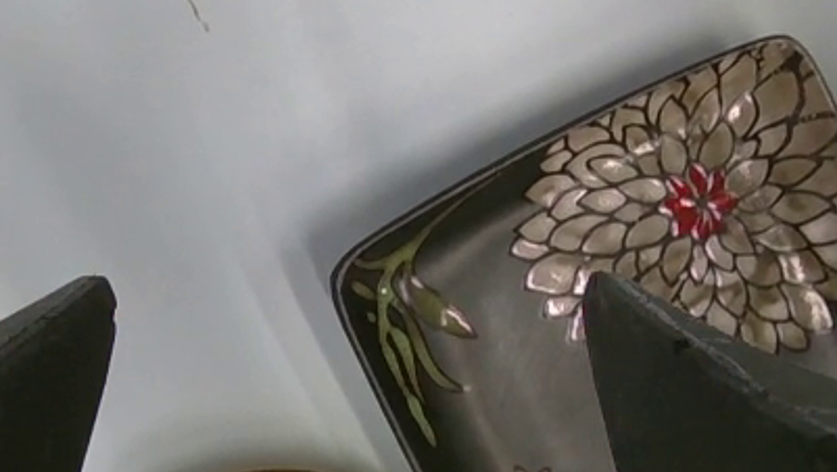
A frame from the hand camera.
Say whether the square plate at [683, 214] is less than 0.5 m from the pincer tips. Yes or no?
Yes.
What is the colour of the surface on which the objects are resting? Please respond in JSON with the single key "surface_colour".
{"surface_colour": "white"}
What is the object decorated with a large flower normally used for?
It is normally used for holding or serving food.
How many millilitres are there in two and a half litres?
There are 2,500 millilitres in two and a half litres.
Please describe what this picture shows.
The picture shows a dark plate decorated with a large pale flower and green leaves, resting on a white surface between two dark gripper fingers.
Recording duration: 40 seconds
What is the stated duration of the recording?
The stated duration of the recording is 40 seconds.
